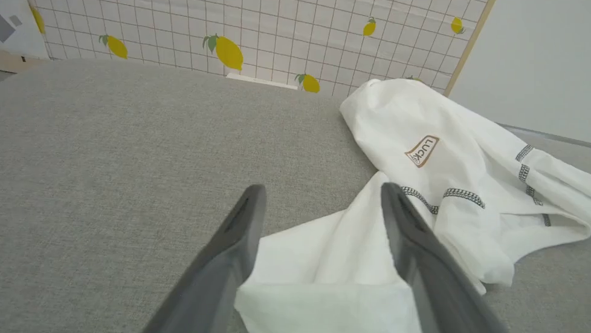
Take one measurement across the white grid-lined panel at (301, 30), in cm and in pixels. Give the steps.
Real size ≈ 123.0 cm
Endpoints: (46, 30), (474, 30)
Size in pixels = 474 − 46 = 428 px
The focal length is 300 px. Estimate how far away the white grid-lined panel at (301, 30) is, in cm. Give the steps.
Distance = focal length × real size / size in pixels = 300 × 123.0 / 428 = 86.2 cm
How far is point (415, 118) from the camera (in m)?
0.302
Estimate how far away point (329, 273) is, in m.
0.180
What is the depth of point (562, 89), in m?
1.069
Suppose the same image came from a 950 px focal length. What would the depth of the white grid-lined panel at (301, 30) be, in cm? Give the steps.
Distance = focal length × real size / size in pixels = 950 × 123.0 / 428 = 273.0 cm
